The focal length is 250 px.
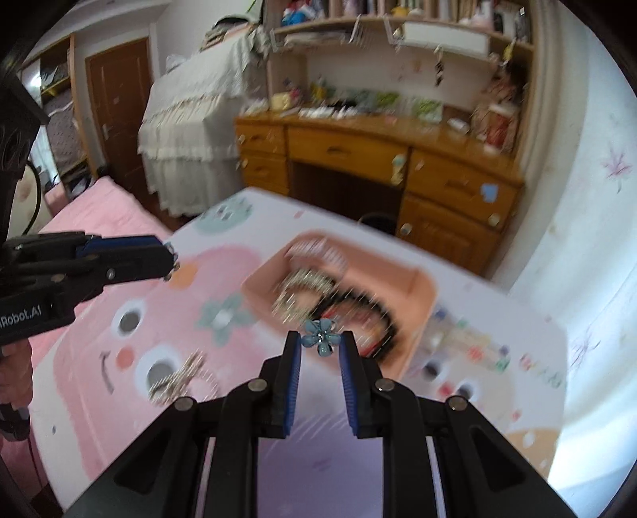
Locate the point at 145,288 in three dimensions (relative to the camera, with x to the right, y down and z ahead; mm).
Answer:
(-266, 21, 303)

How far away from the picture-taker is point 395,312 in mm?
267

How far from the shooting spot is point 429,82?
30.52 inches

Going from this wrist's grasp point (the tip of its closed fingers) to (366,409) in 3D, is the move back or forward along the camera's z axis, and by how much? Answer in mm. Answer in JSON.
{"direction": "back", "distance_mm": 58}

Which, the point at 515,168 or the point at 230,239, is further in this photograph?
the point at 515,168

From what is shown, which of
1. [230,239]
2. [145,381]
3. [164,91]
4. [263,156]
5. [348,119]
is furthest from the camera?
[164,91]

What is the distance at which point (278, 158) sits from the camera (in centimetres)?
94.6

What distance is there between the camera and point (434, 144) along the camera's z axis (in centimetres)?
56.2

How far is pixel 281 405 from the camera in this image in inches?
2.88

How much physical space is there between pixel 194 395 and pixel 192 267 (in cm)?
19.4

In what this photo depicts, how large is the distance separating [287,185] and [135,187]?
8.619 feet

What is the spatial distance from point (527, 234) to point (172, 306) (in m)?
0.69

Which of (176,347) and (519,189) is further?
(519,189)

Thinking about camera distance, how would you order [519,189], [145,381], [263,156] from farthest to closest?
1. [263,156]
2. [519,189]
3. [145,381]

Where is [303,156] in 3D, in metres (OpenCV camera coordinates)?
(-0.060, -0.456, 0.865)

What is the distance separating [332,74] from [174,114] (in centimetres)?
100.3

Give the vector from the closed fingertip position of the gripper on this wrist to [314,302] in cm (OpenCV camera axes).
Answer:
(-0.7, -0.6, 13.7)

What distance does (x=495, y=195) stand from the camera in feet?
1.70

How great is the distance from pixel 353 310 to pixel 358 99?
4.145 feet

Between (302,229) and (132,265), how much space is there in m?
0.30

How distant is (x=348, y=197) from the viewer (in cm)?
134.8

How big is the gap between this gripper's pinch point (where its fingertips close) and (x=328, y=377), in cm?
10.9

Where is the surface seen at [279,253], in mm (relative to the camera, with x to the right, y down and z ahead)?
(-45, -25, 276)

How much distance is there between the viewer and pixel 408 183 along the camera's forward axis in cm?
68.0

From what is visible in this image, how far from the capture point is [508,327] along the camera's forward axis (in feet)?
0.79

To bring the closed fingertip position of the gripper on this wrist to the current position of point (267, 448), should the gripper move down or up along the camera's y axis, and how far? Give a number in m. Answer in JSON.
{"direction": "down", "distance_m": 0.114}
